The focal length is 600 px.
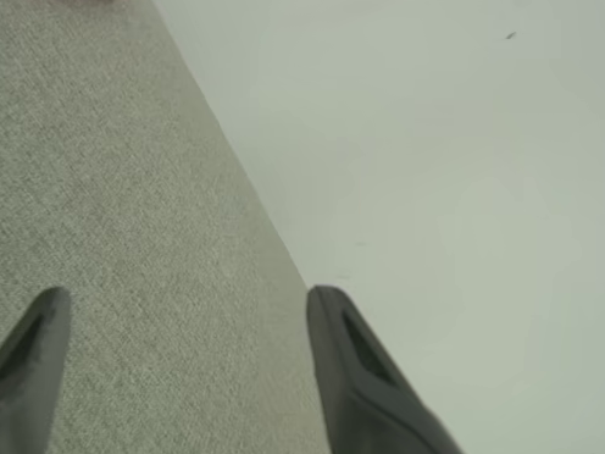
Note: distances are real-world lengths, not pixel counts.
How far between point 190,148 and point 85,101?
0.098m

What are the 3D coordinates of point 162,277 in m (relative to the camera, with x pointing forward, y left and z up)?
(0.241, 0.057, -0.021)

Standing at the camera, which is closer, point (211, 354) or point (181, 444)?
point (181, 444)

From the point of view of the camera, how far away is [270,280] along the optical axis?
37.2 centimetres

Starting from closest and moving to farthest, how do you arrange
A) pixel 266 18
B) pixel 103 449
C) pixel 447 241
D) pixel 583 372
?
pixel 103 449, pixel 266 18, pixel 447 241, pixel 583 372

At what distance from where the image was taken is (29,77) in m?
0.204

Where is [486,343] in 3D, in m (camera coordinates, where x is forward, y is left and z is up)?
(0.735, -0.204, -0.134)

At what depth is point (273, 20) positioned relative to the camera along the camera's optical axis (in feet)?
1.837

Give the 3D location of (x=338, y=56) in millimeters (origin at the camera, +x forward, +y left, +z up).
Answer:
(578, -31, 158)

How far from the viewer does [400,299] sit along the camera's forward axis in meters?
0.705

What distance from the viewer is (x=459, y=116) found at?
2.001ft

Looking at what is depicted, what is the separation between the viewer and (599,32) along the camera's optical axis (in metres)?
0.584

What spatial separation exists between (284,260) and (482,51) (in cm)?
28.8

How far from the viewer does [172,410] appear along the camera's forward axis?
217 millimetres

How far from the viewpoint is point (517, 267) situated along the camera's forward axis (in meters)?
0.690

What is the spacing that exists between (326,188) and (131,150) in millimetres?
396

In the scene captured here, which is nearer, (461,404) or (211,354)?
(211,354)

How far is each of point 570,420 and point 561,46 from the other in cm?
45.3

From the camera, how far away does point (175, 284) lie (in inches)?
9.80

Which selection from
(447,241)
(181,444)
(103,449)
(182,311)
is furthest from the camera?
(447,241)

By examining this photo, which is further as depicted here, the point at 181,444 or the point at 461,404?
the point at 461,404

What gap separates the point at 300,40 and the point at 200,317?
37.7 centimetres

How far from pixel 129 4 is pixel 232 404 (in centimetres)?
22.1
